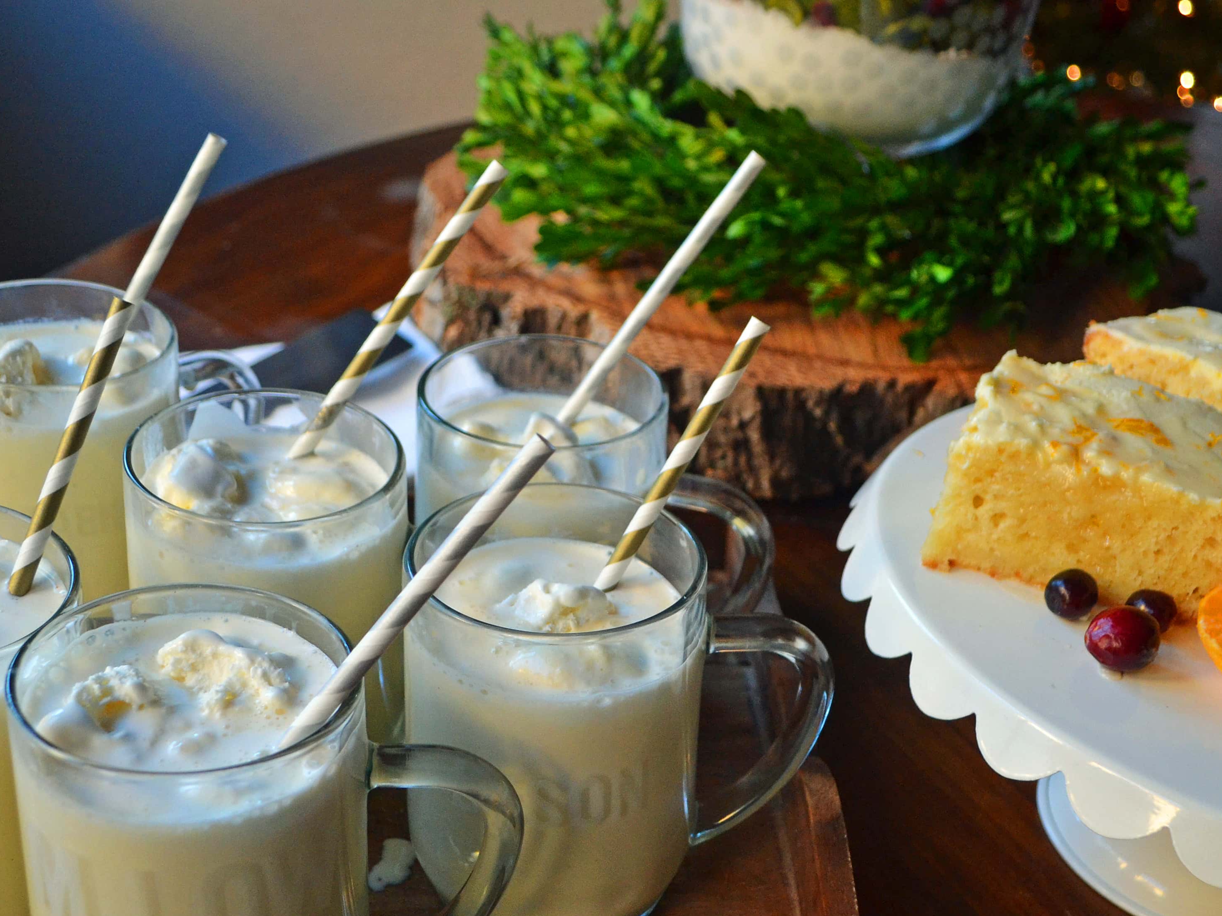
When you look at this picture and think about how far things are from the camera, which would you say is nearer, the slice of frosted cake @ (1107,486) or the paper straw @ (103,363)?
paper straw
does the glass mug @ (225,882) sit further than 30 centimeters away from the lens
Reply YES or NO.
YES.
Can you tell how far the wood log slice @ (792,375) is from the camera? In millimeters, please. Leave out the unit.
744
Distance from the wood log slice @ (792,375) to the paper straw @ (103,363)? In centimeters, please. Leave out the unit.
32.0
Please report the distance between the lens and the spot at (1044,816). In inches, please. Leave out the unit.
24.3
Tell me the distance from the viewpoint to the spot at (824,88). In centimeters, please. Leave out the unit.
79.2
